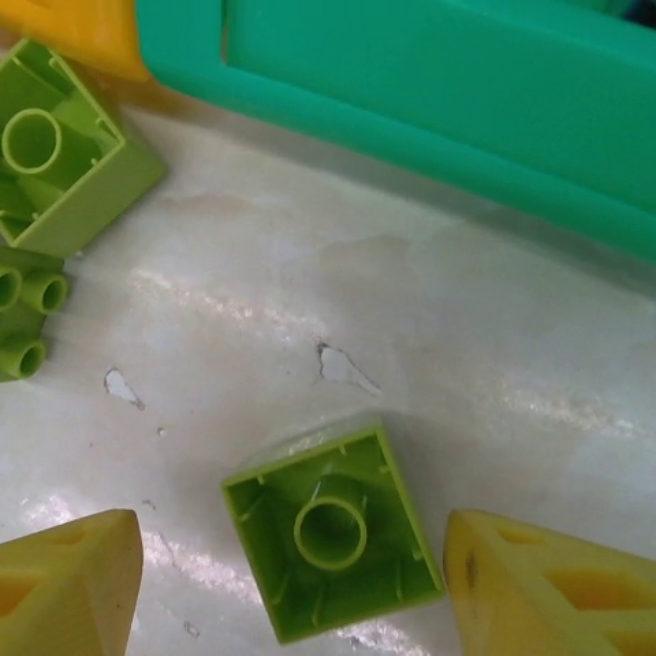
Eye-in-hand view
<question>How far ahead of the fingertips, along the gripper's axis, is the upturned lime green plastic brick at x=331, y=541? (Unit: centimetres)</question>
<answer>0.7 cm</answer>
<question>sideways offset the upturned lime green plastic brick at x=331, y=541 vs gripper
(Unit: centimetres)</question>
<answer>Right 0.7 cm</answer>
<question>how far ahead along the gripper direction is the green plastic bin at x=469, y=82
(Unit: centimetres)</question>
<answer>1.2 cm</answer>
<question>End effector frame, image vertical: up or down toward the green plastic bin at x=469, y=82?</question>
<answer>Up</answer>
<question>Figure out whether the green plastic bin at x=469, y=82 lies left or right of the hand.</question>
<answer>Right</answer>
